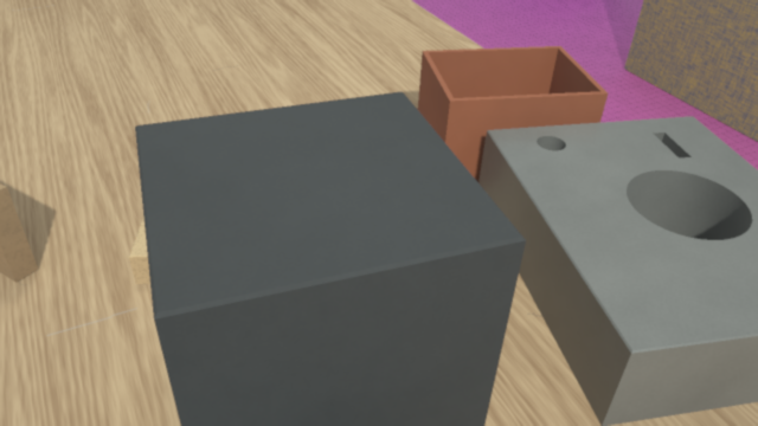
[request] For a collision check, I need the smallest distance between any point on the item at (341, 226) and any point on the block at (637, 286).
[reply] ~39 mm
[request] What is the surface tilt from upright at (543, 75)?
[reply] ~0 degrees
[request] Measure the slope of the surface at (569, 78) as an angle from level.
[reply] ~90 degrees
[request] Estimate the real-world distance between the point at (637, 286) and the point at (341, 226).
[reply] ~105 mm
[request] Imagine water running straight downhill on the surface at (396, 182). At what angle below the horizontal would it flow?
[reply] ~0 degrees
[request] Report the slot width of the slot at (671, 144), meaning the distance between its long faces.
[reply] ~6 mm
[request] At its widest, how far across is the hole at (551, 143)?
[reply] ~12 mm
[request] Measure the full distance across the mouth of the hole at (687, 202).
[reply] ~44 mm
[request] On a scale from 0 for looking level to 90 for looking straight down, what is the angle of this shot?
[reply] ~37 degrees
